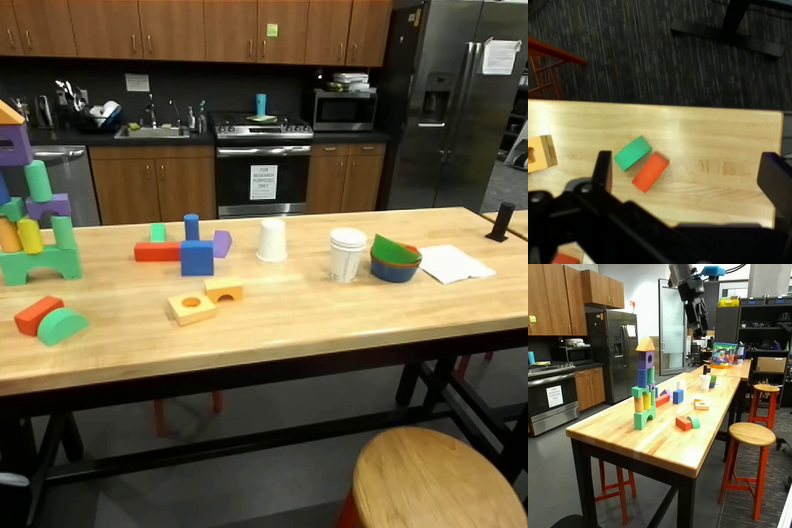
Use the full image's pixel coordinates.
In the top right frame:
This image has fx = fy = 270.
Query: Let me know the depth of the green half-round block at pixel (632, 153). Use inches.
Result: 21.4 inches.
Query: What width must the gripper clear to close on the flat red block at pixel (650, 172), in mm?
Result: 37 millimeters.
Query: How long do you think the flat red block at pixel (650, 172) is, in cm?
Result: 8.4 centimeters.
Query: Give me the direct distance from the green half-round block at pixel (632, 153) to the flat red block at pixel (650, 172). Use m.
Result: 0.052 meters.
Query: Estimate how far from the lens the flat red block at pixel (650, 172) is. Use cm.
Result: 53.6 centimeters.
